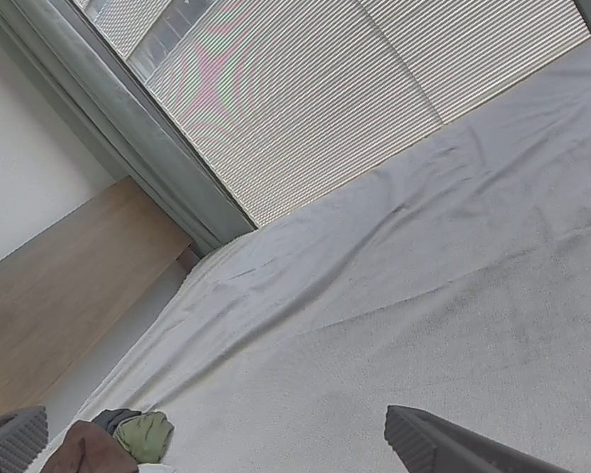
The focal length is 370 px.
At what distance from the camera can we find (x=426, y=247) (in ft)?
1.86

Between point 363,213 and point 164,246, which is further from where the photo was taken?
point 164,246

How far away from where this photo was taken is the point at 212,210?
1.38m

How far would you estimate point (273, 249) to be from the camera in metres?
1.03

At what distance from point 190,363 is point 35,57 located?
4.483 feet

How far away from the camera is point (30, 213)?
1.06 m

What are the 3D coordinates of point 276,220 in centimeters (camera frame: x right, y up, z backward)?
(-6.5, 5.8, -130.7)

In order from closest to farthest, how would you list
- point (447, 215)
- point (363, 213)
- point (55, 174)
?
point (447, 215) < point (363, 213) < point (55, 174)

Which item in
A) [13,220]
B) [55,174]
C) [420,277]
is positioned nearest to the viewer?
[420,277]

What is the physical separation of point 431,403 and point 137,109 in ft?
4.29

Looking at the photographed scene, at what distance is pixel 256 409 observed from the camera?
48.2cm

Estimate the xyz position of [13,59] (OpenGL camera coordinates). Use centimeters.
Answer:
(-120.3, 79.4, -119.8)

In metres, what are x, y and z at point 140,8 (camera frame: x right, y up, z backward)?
(-0.560, 0.882, -1.175)

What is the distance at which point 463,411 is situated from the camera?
30.6 centimetres

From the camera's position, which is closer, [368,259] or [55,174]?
[368,259]

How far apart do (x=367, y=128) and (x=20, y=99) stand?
1374mm

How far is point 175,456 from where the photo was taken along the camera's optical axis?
1.594 feet

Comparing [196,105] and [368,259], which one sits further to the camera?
[196,105]

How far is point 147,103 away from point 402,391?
52.76 inches

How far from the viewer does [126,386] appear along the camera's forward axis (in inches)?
31.73

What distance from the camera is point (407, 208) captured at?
0.71 m

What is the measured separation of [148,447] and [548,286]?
1.874ft

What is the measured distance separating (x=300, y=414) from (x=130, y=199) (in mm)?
1196
